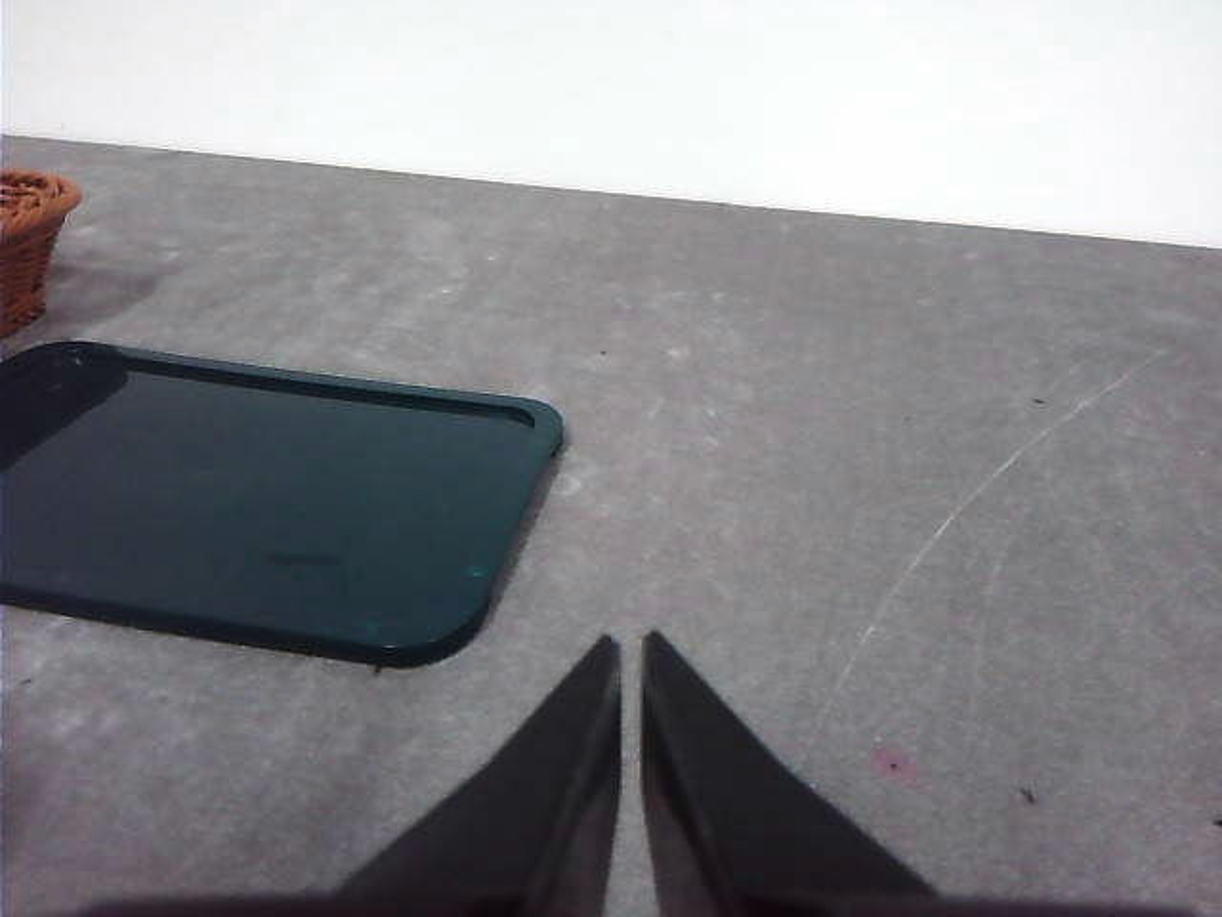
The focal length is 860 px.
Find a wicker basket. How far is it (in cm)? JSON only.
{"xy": [35, 199], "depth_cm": 42.9}
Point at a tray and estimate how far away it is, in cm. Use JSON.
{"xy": [197, 497], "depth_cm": 33.5}
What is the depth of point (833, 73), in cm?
63.1
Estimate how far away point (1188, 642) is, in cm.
29.8
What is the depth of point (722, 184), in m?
0.683
